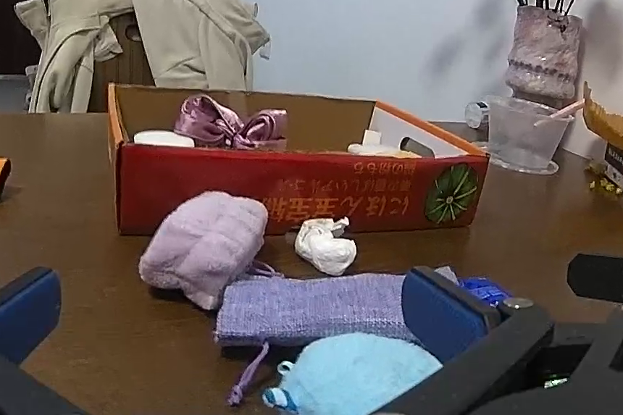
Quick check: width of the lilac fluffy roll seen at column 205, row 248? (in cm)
5.9 cm or so.

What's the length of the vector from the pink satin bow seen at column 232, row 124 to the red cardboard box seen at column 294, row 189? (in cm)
Somewhere around 18.1 cm.

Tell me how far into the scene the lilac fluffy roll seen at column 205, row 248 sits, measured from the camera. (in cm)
31.0 cm, roughly.

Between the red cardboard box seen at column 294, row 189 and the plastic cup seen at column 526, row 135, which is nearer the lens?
That would be the red cardboard box.

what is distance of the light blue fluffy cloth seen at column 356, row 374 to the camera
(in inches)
8.4 in, roughly.

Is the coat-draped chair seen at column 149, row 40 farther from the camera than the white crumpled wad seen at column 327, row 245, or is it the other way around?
The farther one is the coat-draped chair.

